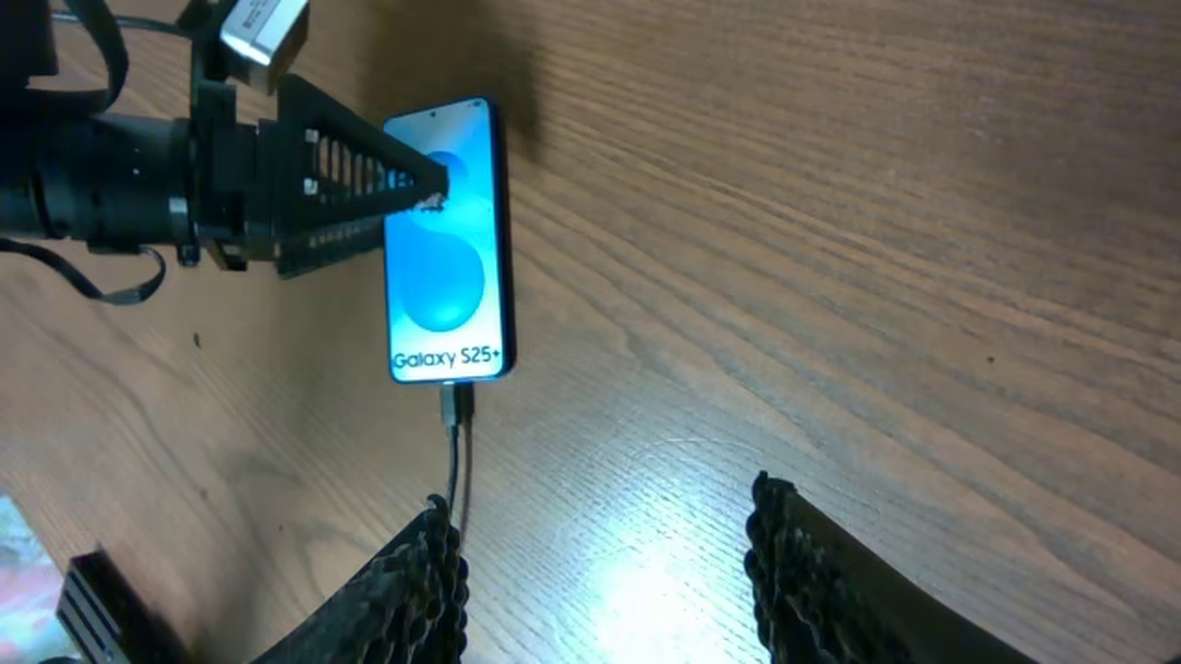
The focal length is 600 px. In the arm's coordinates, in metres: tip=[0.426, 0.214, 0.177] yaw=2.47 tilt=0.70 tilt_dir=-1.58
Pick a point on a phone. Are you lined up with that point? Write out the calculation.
Phone: pixel (449, 248)
Spot straight below the gripper: (784, 452)
Error right in the picture ≈ -0.177 m
Error up in the picture ≈ 0.105 m
Picture right, in the arm's axes = (cos(yaw), sin(yaw)) = (cos(2.47), sin(2.47)) = (-0.783, 0.622)
Picture up, in the arm's axes = (-sin(yaw), cos(yaw)) = (-0.622, -0.783)
Move = error right × picture right + error up × picture up = -0.177 × (-0.783, 0.622) + 0.105 × (-0.622, -0.783) = (0.073, -0.192) m
New position = tip + move = (0.426, 0.214) + (0.073, -0.192) = (0.499, 0.022) m
Distance to move = √(0.073² + (-0.192)²) = 0.205 m
Lined up (within 0.02 m)? 0.205 ≥ 0.02, so no
